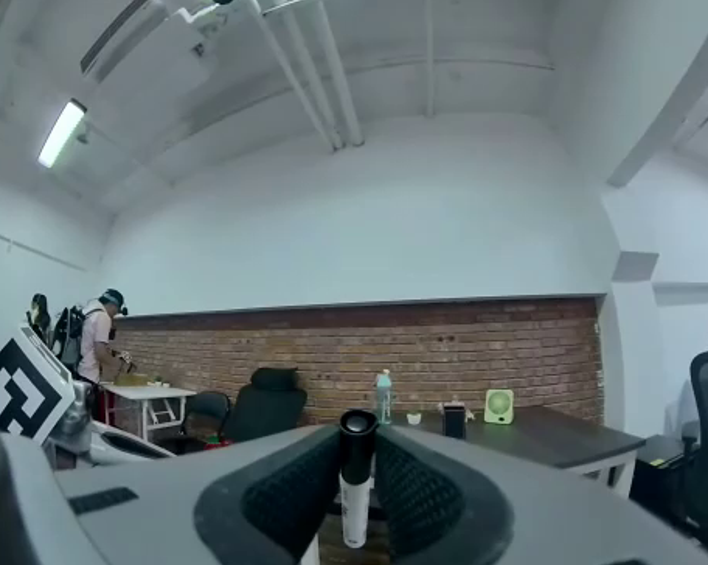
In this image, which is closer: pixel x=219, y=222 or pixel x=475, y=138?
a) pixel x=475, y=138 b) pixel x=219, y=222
a)
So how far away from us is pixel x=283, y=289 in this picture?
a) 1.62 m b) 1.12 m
a)
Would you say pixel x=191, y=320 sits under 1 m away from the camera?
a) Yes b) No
b)
